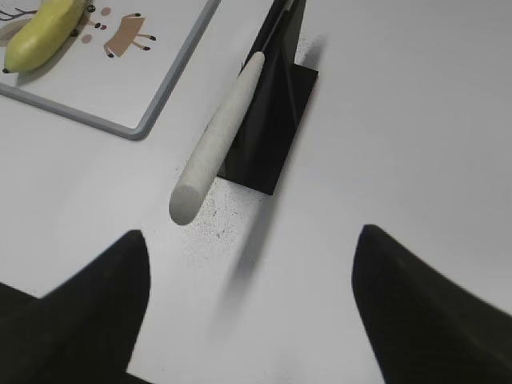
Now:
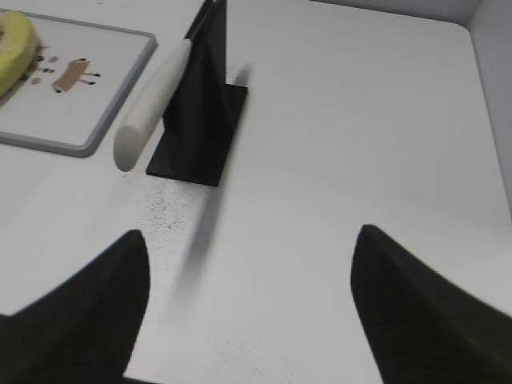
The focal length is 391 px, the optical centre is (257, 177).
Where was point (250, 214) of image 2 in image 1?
[302, 232]
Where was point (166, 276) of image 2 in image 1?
[210, 291]
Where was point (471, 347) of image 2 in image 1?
on the gripper
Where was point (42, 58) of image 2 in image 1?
[94, 9]
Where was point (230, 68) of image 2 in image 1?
[301, 41]
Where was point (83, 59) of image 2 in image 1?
[138, 15]
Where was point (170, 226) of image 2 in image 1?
[218, 235]
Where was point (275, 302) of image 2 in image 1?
[318, 337]
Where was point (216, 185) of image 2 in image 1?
[271, 192]
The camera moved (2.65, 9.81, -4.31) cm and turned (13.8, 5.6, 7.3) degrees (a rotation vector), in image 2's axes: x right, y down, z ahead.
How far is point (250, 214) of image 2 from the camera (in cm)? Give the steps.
Same point in image 1: (302, 232)
Lens distortion: small
Corrected for the turn = (302, 232) rotated by (-13.8, -5.6, -7.3) degrees = (278, 328)
Disparity in y = 328 - 214 = 114 px
Pixels from centre = 328 - 177 = 151 px
Depth = (focal length · move down - pixels from centre · move ahead) / disparity = (391 · 9.81 - 151 · (-4.31)) / 114 = (3835.71 - (-650.81)) / 114 = 4486.52 / 114 = 39.4 cm
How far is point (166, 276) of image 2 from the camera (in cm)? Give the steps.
Same point in image 1: (210, 291)
Lens distortion: small
Corrected for the turn = (210, 291) rotated by (-13.8, -5.6, -7.3) degrees = (186, 415)
Disparity in y = 415 - 276 = 139 px
Pixels from centre = 415 - 177 = 238 px
Depth = (focal length · move down - pixels from centre · move ahead) / disparity = (391 · 9.81 - 238 · (-4.31)) / 139 = (3835.71 - (-1025.78)) / 139 = 4861.49 / 139 = 35.0 cm
